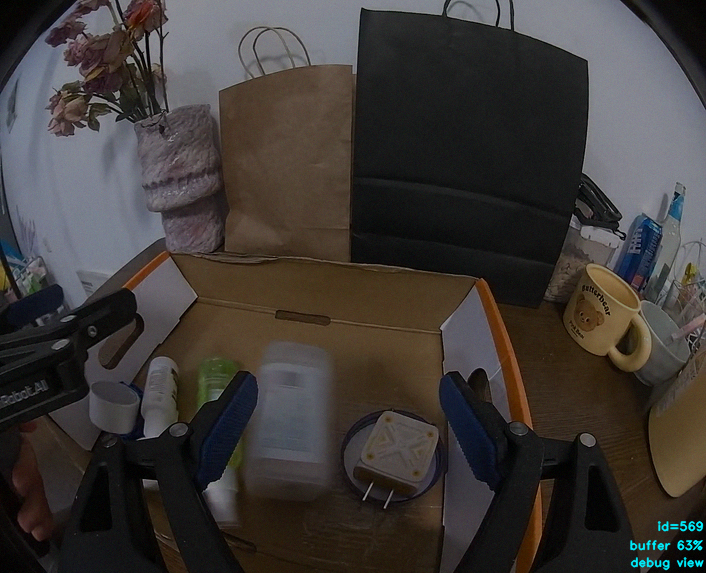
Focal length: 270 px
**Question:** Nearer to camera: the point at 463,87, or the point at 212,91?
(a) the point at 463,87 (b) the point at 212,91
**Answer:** a

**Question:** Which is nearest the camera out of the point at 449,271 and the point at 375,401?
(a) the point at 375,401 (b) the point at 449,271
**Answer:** a

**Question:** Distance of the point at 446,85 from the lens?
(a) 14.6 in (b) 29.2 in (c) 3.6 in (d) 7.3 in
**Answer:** d

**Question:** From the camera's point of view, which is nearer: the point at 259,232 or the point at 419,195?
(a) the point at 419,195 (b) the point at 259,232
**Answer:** a

